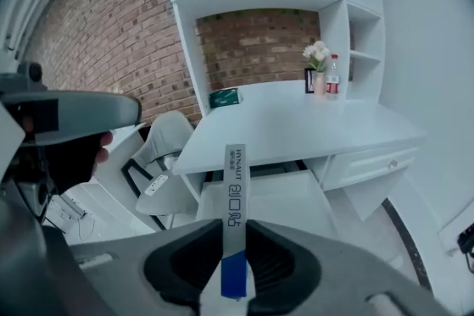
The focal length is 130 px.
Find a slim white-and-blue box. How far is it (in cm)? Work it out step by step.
Pixel: (233, 191)
Opposite edges: (222, 220), (246, 221)
Size in the image = sqrt((246 - 222)**2 + (221 - 220)**2) = 24 px
Real size ~ 2.0 cm
Distance from the camera = focal length * real size / size in the image = 130 * 2.0 / 24 = 10.8 cm
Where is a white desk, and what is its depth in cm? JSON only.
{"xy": [303, 129], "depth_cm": 34.0}
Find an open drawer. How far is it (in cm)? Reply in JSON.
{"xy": [286, 201], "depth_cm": 38.6}
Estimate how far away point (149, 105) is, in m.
0.798
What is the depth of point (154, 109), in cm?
82.0
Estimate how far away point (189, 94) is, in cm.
78.2
